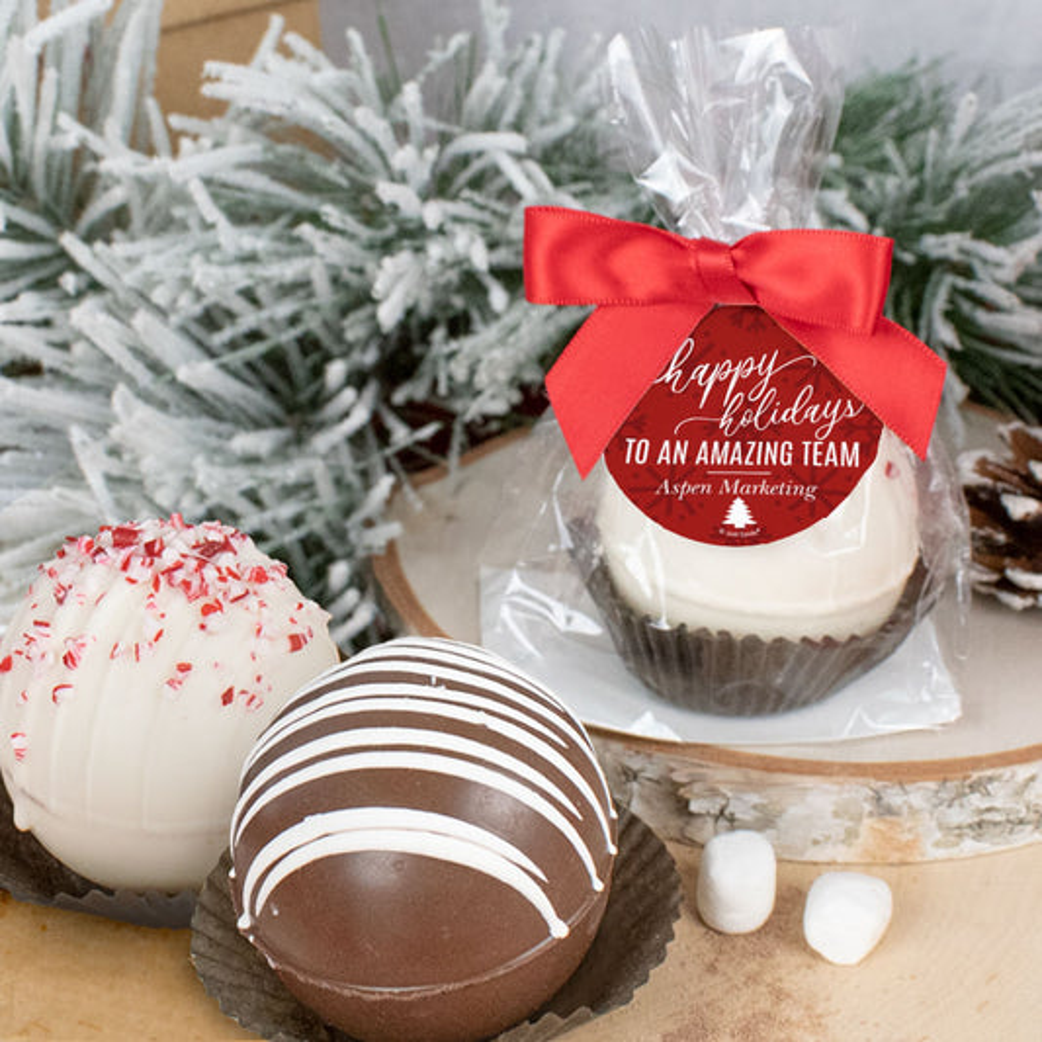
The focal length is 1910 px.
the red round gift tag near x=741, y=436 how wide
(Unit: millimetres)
47 millimetres
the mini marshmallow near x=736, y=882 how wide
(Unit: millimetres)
13 millimetres
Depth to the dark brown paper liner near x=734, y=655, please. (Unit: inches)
13.5 inches
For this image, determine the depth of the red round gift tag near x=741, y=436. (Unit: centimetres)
33.8 centimetres
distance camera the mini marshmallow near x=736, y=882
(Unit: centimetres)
32.4 centimetres
